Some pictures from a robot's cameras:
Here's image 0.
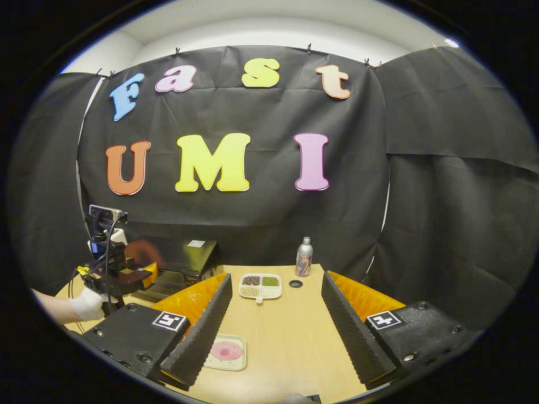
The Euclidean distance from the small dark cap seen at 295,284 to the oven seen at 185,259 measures 411 millimeters.
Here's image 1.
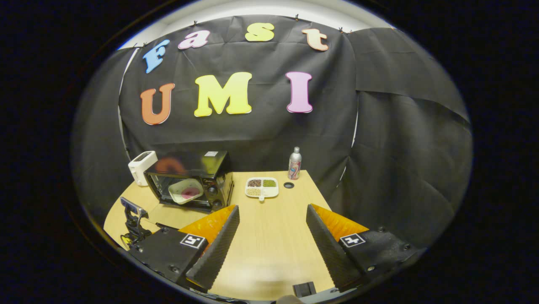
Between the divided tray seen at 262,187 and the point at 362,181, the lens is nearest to the divided tray seen at 262,187.
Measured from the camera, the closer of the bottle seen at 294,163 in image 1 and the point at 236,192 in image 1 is the point at 236,192 in image 1.
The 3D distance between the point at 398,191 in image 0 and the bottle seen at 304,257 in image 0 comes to 615 millimeters.
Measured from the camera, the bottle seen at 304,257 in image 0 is 664 millimeters away.
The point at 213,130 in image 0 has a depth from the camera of 772 millimeters.
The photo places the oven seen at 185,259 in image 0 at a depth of 459 millimeters.
